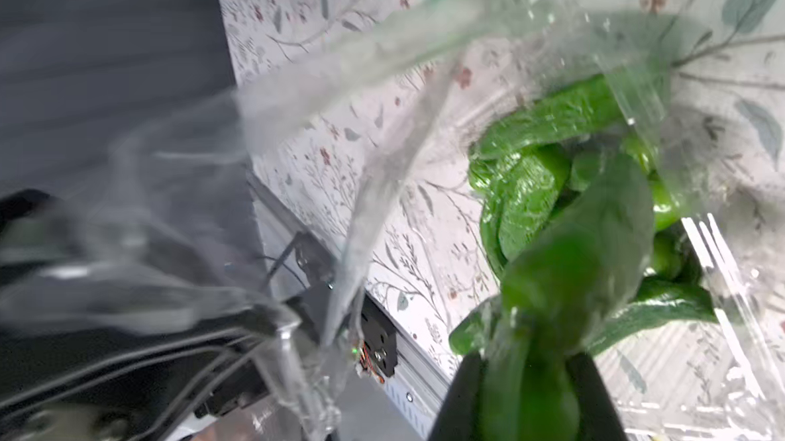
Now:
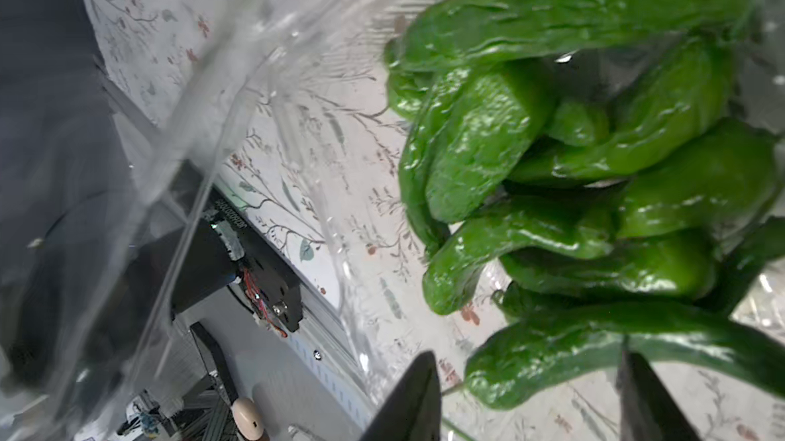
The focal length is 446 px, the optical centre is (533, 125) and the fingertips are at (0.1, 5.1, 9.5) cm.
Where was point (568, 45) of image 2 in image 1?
[567, 134]
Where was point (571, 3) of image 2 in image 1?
[565, 113]
